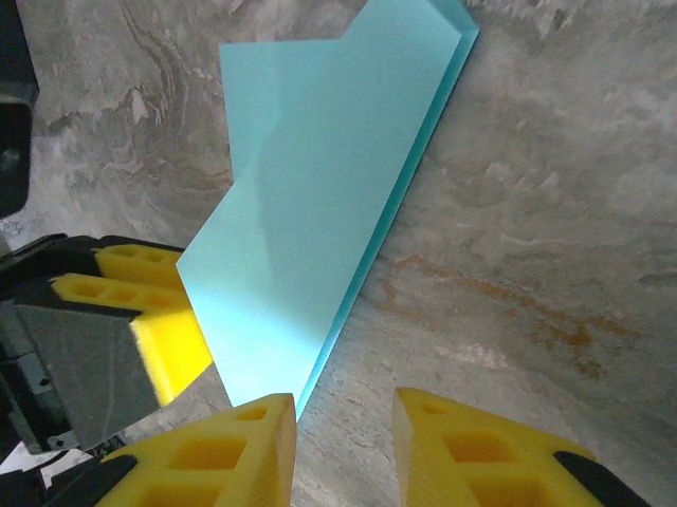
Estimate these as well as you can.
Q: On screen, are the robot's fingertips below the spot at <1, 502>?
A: No
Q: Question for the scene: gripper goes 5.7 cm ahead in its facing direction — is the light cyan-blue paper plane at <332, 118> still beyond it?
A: No
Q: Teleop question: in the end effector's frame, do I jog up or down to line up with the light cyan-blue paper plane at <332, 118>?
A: up
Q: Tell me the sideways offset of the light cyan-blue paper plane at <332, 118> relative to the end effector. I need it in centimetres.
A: 0.3 to the left
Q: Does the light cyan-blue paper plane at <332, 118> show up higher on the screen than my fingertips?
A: Yes
